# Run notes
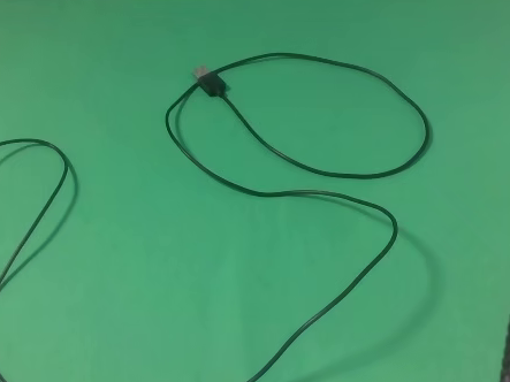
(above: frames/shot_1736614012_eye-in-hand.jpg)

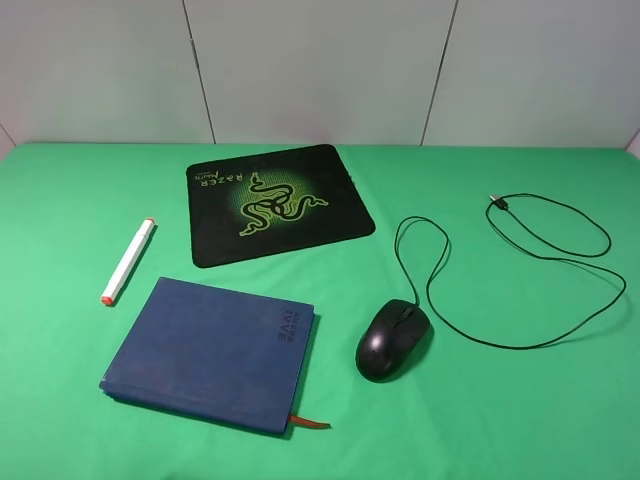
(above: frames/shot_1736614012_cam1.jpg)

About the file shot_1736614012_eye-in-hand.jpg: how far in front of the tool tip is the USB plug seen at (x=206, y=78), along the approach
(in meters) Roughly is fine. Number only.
0.41

